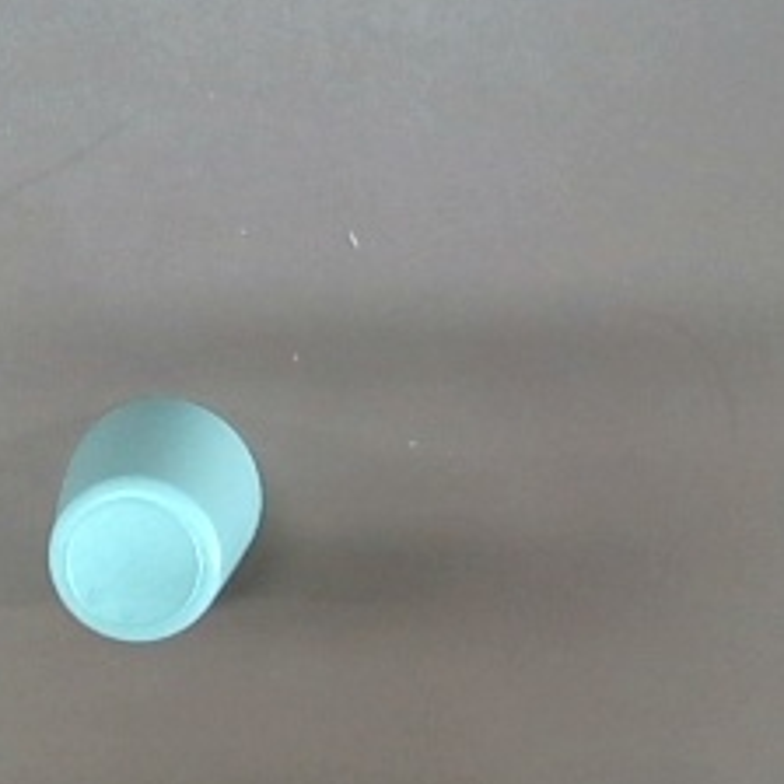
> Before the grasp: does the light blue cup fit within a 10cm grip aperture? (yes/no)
Yes.
